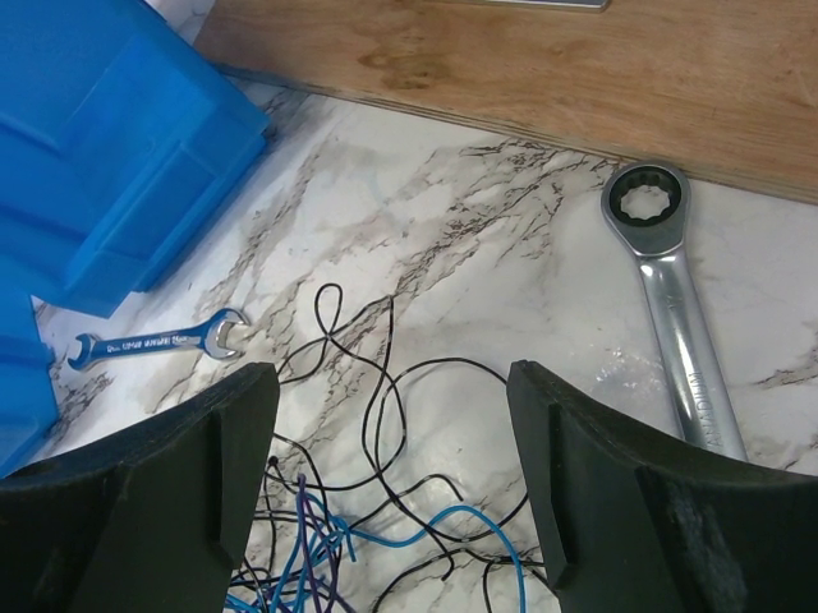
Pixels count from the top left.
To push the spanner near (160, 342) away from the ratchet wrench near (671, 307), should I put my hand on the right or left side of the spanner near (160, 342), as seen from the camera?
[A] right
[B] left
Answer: [A] right
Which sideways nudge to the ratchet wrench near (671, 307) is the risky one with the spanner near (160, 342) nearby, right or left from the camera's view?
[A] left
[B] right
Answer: [A] left
